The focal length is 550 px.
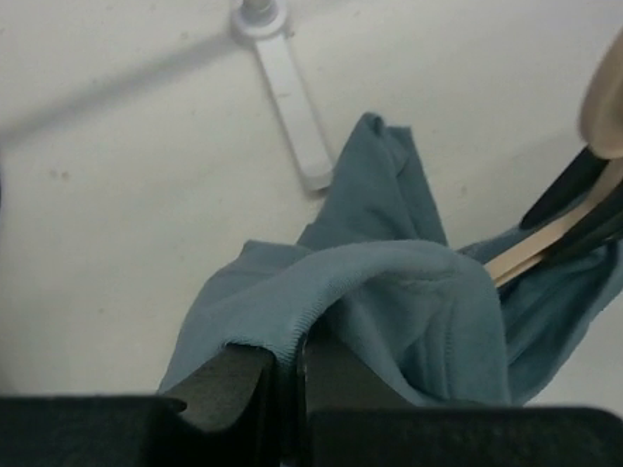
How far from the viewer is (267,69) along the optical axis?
528 mm

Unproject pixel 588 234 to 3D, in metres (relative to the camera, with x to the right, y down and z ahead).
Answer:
(0.098, 0.000, 0.191)

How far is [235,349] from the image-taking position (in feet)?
0.346

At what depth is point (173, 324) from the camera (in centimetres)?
49.4

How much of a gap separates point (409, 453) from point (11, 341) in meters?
0.536

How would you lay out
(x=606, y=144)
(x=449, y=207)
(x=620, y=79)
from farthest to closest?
1. (x=449, y=207)
2. (x=606, y=144)
3. (x=620, y=79)

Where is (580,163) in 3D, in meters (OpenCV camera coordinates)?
(0.097, -0.025, 0.194)

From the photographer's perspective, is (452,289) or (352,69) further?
(352,69)

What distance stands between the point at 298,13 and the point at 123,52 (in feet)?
0.596

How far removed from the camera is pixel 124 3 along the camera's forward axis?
55.9 centimetres

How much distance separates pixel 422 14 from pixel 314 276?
521 mm

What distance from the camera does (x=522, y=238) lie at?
0.209 metres

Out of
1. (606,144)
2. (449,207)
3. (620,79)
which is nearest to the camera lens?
(620,79)

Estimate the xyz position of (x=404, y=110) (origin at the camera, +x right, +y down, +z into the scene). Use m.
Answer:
(0.093, -0.122, 0.545)

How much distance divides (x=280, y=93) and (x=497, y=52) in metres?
0.231

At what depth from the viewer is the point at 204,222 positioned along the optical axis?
1.690 feet

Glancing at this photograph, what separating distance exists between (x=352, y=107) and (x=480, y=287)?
41.2 cm

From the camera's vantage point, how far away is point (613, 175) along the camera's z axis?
18.2 centimetres

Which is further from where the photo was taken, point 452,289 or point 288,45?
point 288,45

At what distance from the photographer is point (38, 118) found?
53.0cm

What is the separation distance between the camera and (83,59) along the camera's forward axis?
0.545m

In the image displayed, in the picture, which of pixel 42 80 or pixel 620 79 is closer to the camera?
pixel 620 79

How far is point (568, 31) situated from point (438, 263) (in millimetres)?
535
